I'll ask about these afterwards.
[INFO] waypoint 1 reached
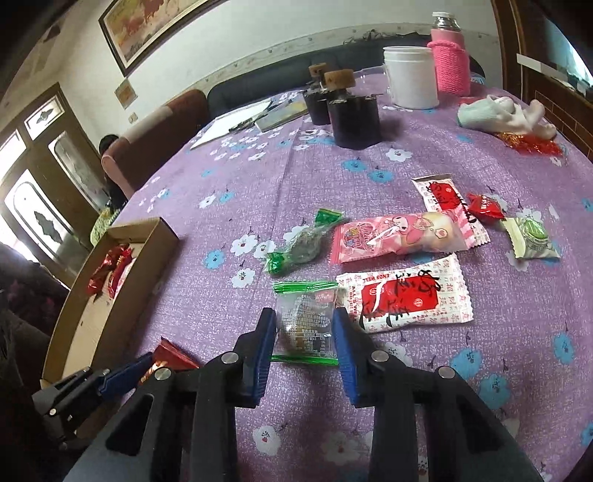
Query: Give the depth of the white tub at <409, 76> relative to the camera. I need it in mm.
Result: About 230mm
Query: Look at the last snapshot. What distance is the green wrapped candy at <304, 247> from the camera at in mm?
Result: About 154mm
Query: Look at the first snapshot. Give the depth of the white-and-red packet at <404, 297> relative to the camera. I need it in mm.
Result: About 111mm
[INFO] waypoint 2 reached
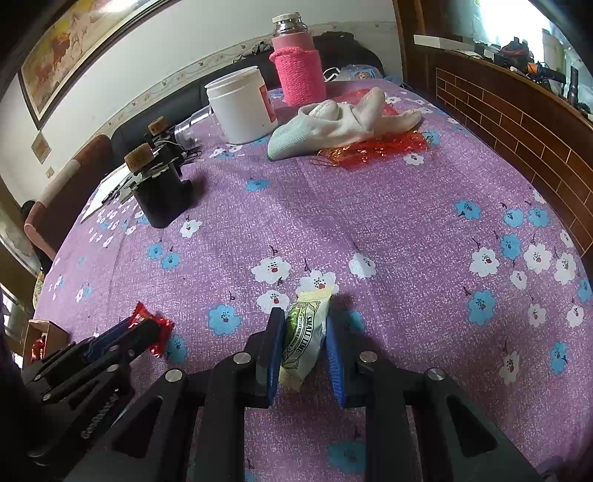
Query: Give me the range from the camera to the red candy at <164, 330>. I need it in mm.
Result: About 142mm
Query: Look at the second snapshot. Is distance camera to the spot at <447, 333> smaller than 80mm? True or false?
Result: False
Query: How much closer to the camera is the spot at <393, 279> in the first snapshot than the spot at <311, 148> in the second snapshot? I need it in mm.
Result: 92mm
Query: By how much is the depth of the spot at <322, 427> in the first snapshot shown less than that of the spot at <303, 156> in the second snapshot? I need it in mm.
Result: 124mm
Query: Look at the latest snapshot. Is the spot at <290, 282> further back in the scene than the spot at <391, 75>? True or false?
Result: False
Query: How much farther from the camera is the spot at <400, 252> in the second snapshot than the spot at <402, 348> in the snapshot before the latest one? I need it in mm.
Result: 36mm
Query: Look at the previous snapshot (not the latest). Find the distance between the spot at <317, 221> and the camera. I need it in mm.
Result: About 162mm
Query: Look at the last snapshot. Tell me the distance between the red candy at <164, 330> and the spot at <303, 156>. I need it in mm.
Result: About 203mm
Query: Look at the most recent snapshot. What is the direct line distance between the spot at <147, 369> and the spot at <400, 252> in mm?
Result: About 208mm
